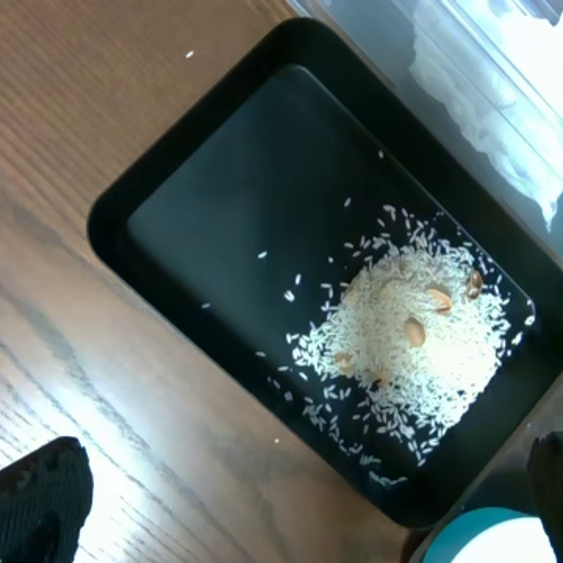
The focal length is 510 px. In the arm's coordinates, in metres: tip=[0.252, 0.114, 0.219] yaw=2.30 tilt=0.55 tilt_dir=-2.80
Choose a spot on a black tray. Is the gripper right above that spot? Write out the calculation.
Black tray: at (225, 204)
Spot straight below the gripper: (223, 353)
Error right in the image ~ 0.000 m
Error up in the image ~ 0.093 m
Image right, in the arm's axes = (cos(yaw), sin(yaw)) = (cos(2.30), sin(2.30)) = (-0.666, 0.746)
Image up, in the arm's axes = (-sin(yaw), cos(yaw)) = (-0.746, -0.666)
Move = error right * image right + error up * image up = 0.000 * (-0.666, 0.746) + 0.093 * (-0.746, -0.666) = (-0.069, -0.062) m
Goal = tip + move = (0.252, 0.114) + (-0.069, -0.062) = (0.183, 0.052) m
Distance to move = sqrt((-0.069)**2 + (-0.062)**2) = 0.093 m
Lined up (within 0.02 m)? 0.093 >= 0.02, so no
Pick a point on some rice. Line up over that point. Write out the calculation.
Rice: at (405, 338)
Spot straight below the gripper: (223, 353)
Error right in the image ~ 0.120 m
Error up in the image ~ 0.008 m
Image right, in the arm's axes = (cos(yaw), sin(yaw)) = (cos(2.30), sin(2.30)) = (-0.666, 0.746)
Image up, in the arm's axes = (-sin(yaw), cos(yaw)) = (-0.746, -0.666)
Move = error right * image right + error up * image up = 0.120 * (-0.666, 0.746) + 0.008 * (-0.746, -0.666) = (-0.086, 0.084) m
Goal = tip + move = (0.252, 0.114) + (-0.086, 0.084) = (0.166, 0.198) m
Distance to move = sqrt((-0.086)**2 + 0.084**2) = 0.120 m
Lined up already (within 0.02 m)? 0.120 >= 0.02, so no
